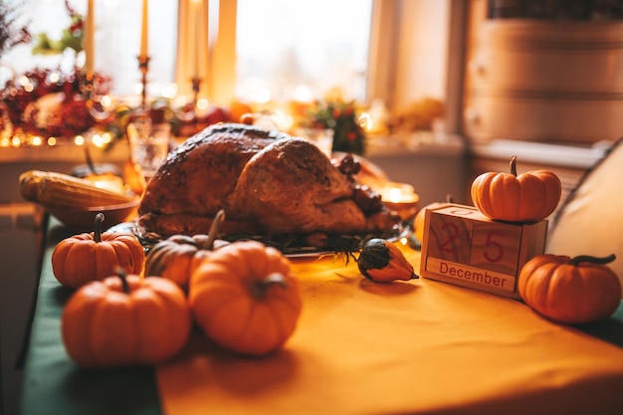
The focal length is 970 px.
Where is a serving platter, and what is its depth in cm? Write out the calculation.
Location: (281, 241)
Opposite edges: (110, 229), (406, 235)
Size in the image = sqrt((406 - 110)^2 + (235 - 229)^2) = 296 px
Physical size ≈ 36.4 cm
Depth = focal length * physical size / size in the image = 970 * 36.4 / 296 = 119.3 cm
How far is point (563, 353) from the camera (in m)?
0.952
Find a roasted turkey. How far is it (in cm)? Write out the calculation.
Location: (258, 187)
Opposite edges: (152, 179), (397, 217)
Size in the image = sqrt((397 - 152)^2 + (217 - 179)^2) = 248 px
Physical size ≈ 30.9 cm
Depth = focal length * physical size / size in the image = 970 * 30.9 / 248 = 120.9 cm
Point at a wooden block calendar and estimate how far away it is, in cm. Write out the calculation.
Location: (478, 249)
Opposite edges: (422, 243), (541, 253)
Size in the image = sqrt((541 - 422)^2 + (253 - 243)^2) = 119 px
Physical size ≈ 13.7 cm
Depth = focal length * physical size / size in the image = 970 * 13.7 / 119 = 111.7 cm
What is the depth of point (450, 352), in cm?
94.0
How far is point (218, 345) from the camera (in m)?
0.933
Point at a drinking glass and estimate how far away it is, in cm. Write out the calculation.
Location: (148, 145)
Opposite edges: (148, 122), (148, 179)
Size in the image = 179 - 122 = 57 px
Physical size ≈ 8.9 cm
Depth = focal length * physical size / size in the image = 970 * 8.9 / 57 = 151.5 cm
